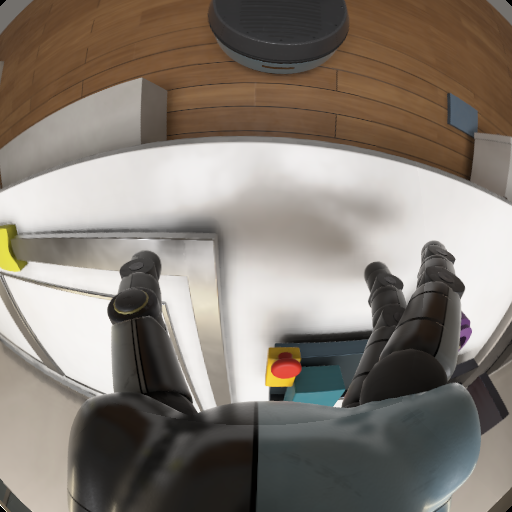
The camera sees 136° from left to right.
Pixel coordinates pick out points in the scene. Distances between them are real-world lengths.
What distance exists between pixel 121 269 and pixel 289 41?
90.0 cm

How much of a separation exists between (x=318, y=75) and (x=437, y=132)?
0.802 metres

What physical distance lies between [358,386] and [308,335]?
0.650 feet

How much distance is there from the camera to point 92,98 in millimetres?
553

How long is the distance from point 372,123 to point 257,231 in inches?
44.31

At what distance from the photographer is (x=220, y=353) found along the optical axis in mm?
247

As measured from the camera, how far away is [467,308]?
239 millimetres

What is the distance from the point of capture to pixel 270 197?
180mm

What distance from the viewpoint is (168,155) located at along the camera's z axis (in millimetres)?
164

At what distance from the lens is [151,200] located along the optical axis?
183mm

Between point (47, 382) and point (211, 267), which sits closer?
point (211, 267)

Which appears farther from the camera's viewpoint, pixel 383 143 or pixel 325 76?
pixel 383 143

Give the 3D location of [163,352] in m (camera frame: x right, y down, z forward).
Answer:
(-0.037, 0.038, 0.075)

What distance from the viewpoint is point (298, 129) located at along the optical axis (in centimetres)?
91.7

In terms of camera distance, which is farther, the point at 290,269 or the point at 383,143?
the point at 383,143

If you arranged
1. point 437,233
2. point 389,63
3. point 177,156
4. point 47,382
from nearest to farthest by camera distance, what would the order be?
point 177,156
point 437,233
point 47,382
point 389,63

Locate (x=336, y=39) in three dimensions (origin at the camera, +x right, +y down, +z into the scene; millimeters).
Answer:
(318, -856, 499)

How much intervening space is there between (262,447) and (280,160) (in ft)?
0.589

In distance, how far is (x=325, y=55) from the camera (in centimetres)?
58.0

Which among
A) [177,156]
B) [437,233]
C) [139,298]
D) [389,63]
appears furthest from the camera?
[389,63]

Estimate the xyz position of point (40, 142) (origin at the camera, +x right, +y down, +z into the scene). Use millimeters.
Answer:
(-1135, -598, 607)

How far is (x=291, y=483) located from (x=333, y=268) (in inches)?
8.24

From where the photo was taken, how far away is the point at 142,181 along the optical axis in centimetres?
17.5
